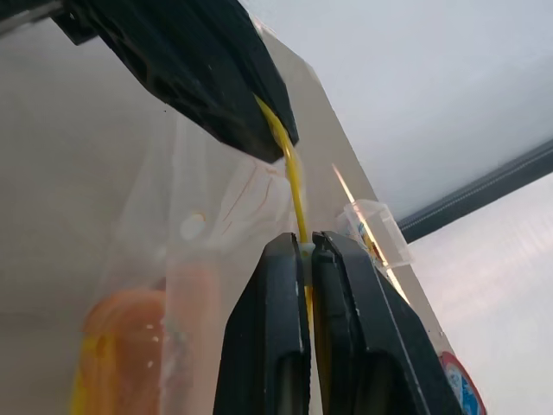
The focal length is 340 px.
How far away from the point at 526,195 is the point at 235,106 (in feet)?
2.825

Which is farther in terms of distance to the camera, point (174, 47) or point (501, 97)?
point (501, 97)

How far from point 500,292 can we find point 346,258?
826 mm

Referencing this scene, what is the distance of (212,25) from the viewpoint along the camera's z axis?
87 millimetres

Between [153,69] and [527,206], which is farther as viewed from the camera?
[527,206]

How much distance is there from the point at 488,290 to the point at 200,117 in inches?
32.96

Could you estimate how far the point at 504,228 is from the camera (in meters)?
0.751

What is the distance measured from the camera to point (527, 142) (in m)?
0.800

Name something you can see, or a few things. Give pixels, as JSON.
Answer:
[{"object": "bag", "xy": [204, 251]}, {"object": "snack", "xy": [130, 338]}]

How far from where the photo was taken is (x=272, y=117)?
9.8 centimetres

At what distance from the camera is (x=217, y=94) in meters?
0.091

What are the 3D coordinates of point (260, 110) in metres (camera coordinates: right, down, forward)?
(-0.003, -0.028, 0.098)

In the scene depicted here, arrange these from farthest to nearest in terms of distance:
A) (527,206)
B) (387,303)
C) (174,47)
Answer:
1. (527,206)
2. (174,47)
3. (387,303)

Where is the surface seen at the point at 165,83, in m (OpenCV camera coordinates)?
(-0.030, -0.035, 0.095)

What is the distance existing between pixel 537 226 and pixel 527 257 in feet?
0.222

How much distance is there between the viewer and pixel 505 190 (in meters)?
0.770

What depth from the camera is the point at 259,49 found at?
9.4 centimetres

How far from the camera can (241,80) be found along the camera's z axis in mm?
93
